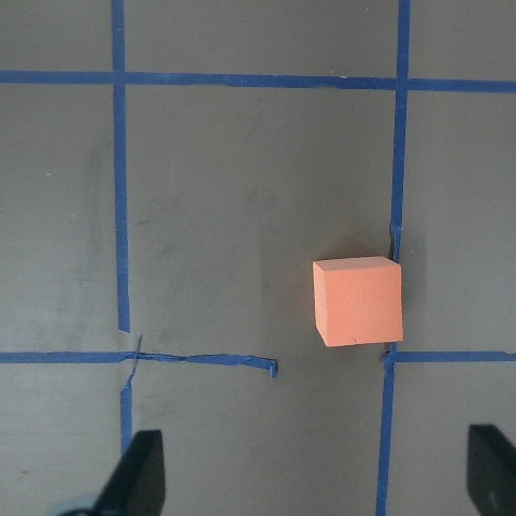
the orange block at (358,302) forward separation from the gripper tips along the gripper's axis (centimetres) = 22.3
